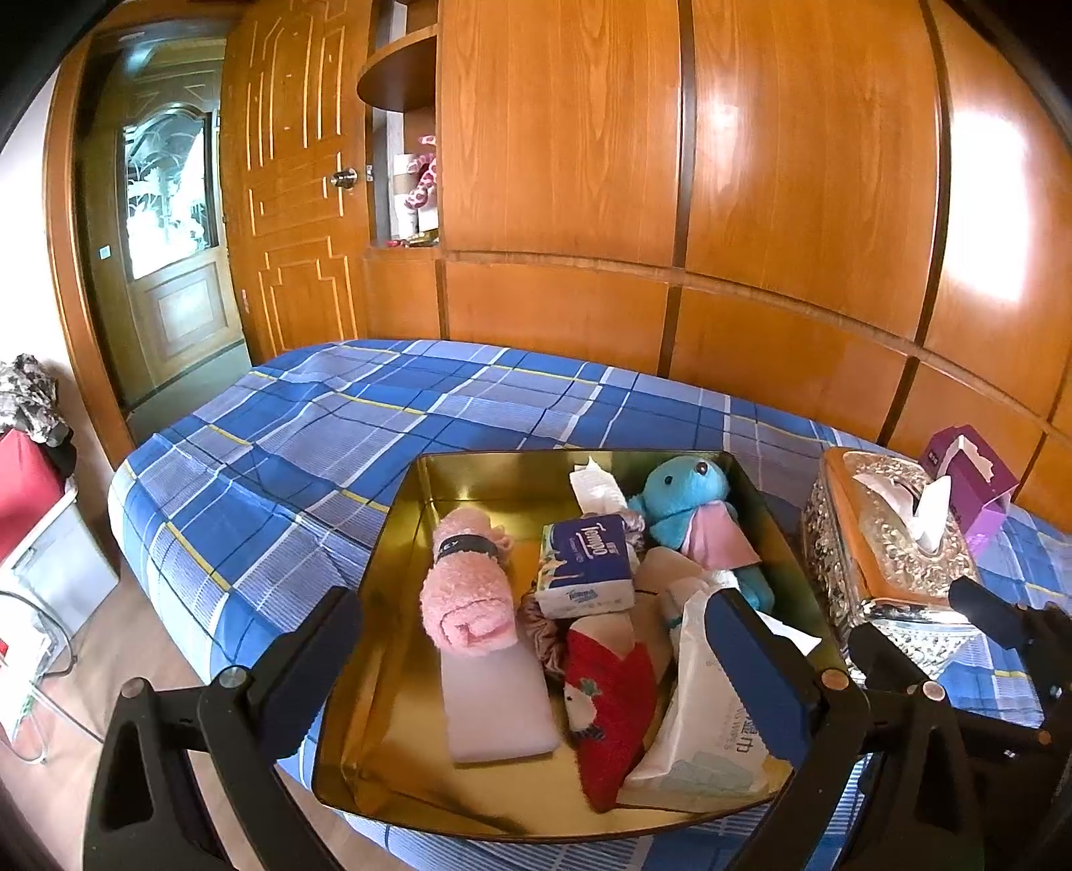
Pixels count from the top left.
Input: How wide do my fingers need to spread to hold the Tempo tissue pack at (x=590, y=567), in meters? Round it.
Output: I'd say 0.05 meters.
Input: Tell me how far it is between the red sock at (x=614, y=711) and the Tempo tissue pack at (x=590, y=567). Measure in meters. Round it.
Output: Somewhere around 0.08 meters.
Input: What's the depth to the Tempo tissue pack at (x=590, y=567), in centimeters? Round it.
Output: About 22 centimeters.
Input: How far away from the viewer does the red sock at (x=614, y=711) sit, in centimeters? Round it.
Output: It's about 18 centimeters away.
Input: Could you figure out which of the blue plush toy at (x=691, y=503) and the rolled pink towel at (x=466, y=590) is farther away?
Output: The blue plush toy is more distant.
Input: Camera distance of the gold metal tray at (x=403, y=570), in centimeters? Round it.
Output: 29 centimeters from the camera.
